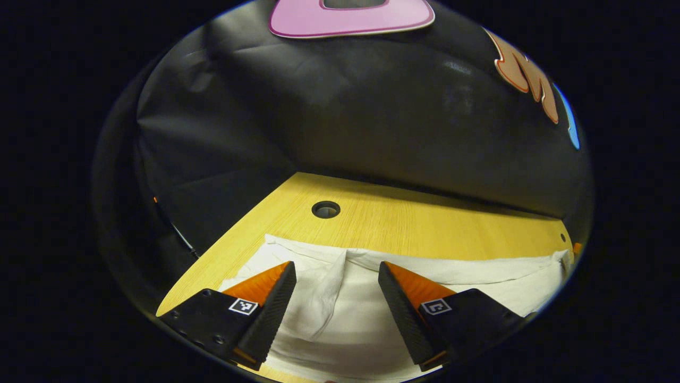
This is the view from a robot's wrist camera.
The spot at pixel [394, 307] lies at roughly 3.5in from the camera.
distance from the spot at pixel [300, 284] to the spot at pixel [394, 307] is roughly 5.0in
In the real scene, the spot at pixel [320, 261] and the spot at pixel [291, 308] are separated by 3.2in, point to point.
